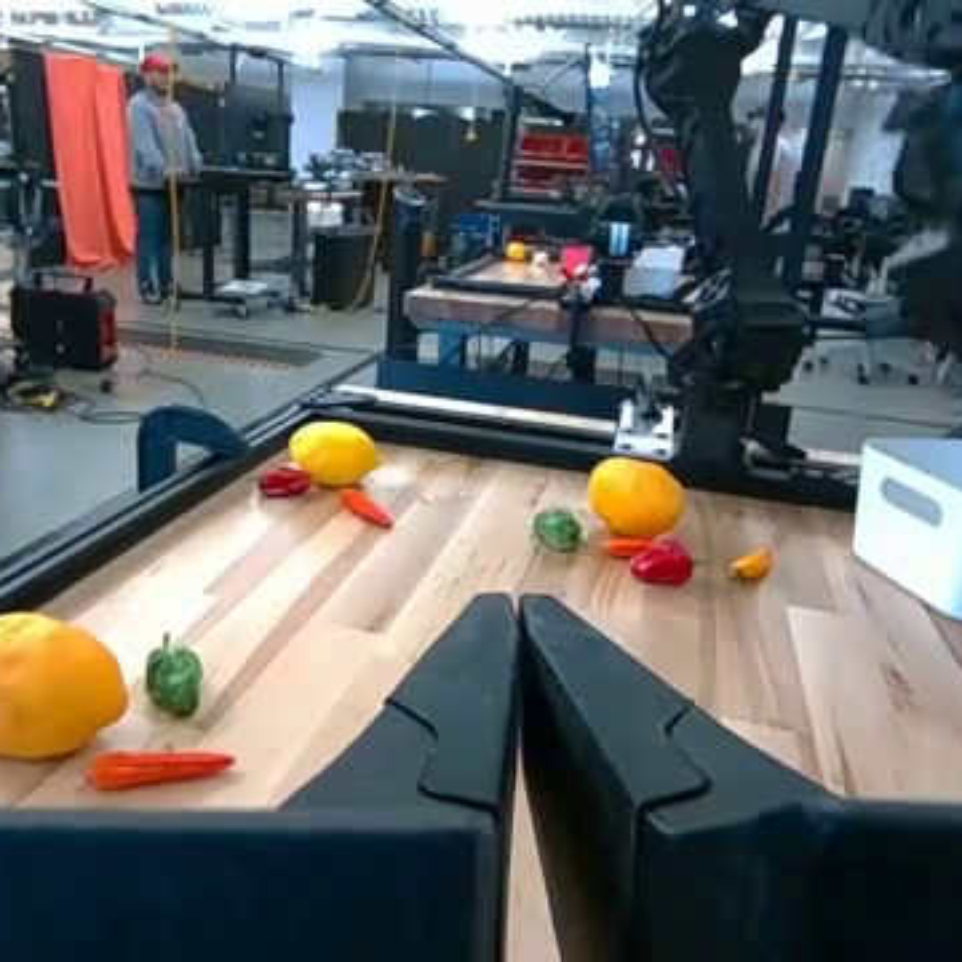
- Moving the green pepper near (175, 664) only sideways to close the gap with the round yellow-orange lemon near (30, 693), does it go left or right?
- Left
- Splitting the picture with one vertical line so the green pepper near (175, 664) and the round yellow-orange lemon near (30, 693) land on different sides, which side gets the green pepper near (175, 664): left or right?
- Right
